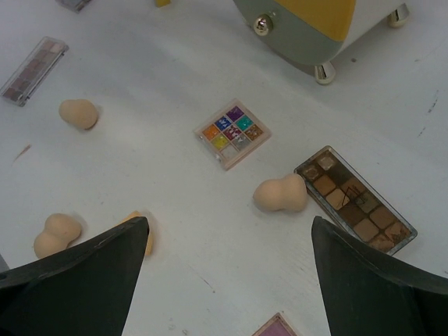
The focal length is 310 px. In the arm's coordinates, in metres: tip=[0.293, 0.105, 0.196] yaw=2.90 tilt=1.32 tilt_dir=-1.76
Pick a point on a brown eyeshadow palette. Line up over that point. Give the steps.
Brown eyeshadow palette: pixel (343, 194)
Where the gripper would land: (267, 281)
Gap right in the image ≈ 0.084 m
Gap up in the image ≈ 0.085 m
Image right, in the arm's axes = (cos(yaw), sin(yaw)) = (cos(2.90), sin(2.90)) = (-0.971, 0.239)
Image up, in the arm's axes = (-sin(yaw), cos(yaw)) = (-0.239, -0.971)
Move = gap right * image right + gap up * image up = 0.084 * (-0.971, 0.239) + 0.085 * (-0.239, -0.971) = (-0.102, -0.062) m
Goal = tip + move = (0.293, 0.105) + (-0.102, -0.062) = (0.191, 0.043) m
Length of the move = sqrt((-0.102)^2 + (-0.062)^2) = 0.119 m
Already lined up (within 0.02 m)? 0.119 >= 0.02, so no
